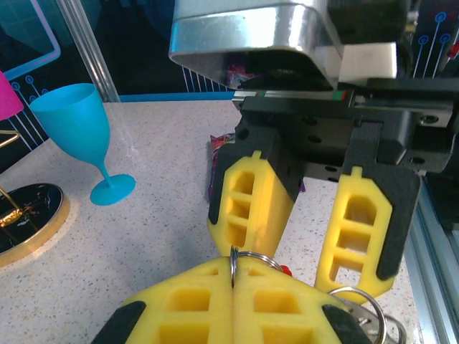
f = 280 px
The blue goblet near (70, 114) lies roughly 12.8 in from the fingertips.
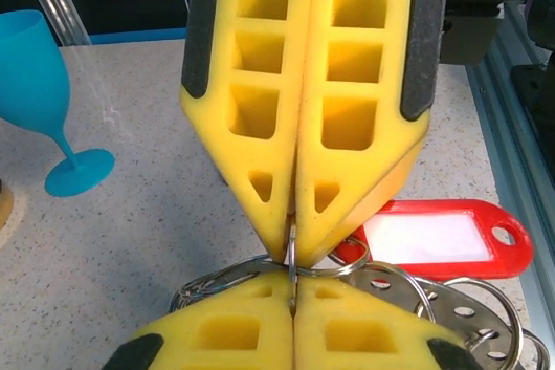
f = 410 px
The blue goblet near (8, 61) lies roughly 13.2 in from the fingertips.
